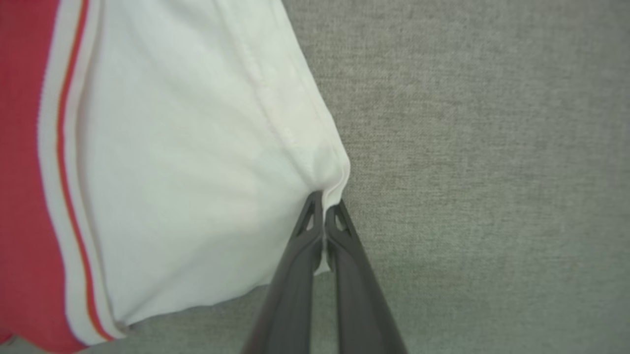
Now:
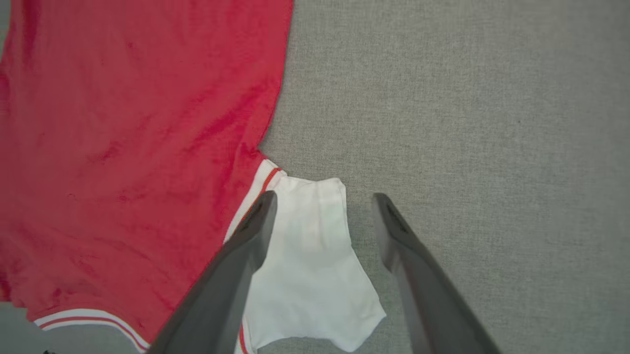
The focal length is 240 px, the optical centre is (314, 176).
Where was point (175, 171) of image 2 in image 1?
out of view
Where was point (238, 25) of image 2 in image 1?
out of view
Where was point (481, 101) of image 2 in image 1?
out of view
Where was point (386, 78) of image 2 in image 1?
out of view
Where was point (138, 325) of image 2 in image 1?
out of view
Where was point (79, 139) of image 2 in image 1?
out of view
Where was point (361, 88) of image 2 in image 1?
out of view
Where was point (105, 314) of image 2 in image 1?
out of view
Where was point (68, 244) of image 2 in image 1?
out of view
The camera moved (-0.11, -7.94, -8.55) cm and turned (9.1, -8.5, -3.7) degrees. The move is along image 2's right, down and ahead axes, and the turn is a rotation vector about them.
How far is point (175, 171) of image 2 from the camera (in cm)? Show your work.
In image 1: out of view, so can't triangulate
Depth by eye ~ 19.3 cm
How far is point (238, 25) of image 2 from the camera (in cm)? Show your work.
In image 1: out of view, so can't triangulate
Depth by eye ~ 19.8 cm
